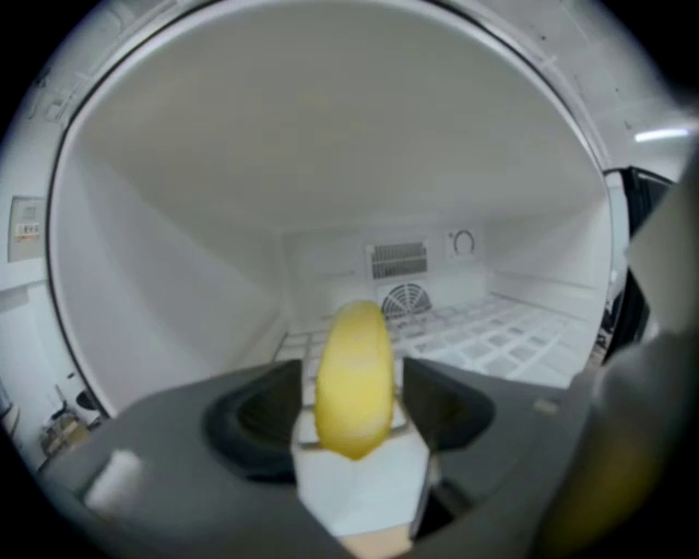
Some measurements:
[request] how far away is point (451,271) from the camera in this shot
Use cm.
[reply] 24.2 cm.
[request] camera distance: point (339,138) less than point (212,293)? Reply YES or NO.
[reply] YES.
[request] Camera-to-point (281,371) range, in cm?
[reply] 7.1 cm.
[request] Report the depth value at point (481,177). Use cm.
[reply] 9.2 cm.
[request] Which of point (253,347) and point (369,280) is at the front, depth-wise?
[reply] Point (253,347).
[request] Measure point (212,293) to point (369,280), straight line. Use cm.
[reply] 18.1 cm.
